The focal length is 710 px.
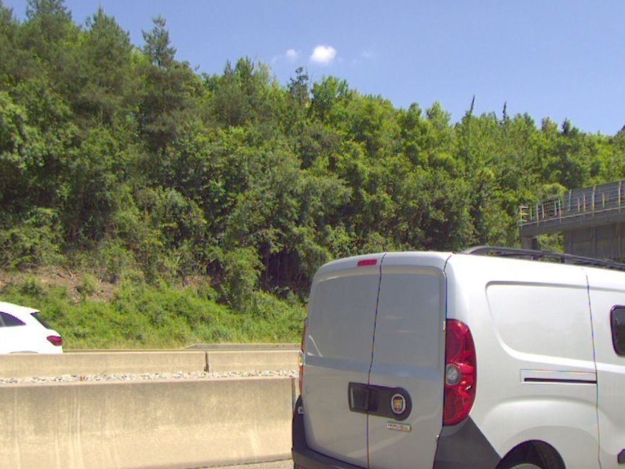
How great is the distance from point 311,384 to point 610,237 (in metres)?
39.7

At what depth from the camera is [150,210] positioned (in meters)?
38.9

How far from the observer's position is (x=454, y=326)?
3.99 meters

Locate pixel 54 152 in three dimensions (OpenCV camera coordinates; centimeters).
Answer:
(-1322, -405, 3596)

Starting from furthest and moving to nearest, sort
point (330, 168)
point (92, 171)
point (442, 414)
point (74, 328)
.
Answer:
point (330, 168), point (92, 171), point (74, 328), point (442, 414)

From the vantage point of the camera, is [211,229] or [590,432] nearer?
[590,432]

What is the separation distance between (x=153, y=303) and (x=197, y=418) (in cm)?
2824

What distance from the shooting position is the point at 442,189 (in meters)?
48.7

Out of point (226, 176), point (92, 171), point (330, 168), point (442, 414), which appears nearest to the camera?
point (442, 414)

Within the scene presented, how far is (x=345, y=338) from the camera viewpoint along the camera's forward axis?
158 inches

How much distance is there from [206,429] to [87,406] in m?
1.21

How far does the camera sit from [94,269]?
36521 mm

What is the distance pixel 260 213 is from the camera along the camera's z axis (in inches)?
1542

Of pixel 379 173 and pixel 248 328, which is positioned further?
pixel 379 173

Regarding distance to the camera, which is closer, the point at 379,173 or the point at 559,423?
the point at 559,423

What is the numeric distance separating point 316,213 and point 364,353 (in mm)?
39639

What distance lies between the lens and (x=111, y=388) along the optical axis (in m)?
6.29

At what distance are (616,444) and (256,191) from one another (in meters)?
35.8

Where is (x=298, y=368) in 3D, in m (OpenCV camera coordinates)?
(-0.09, 0.79, 4.25)

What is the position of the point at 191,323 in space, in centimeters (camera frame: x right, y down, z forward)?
(-607, 425, 3486)

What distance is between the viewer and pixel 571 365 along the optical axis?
4.51m

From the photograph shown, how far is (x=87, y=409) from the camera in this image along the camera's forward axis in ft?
20.0

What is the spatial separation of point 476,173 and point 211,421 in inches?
1890
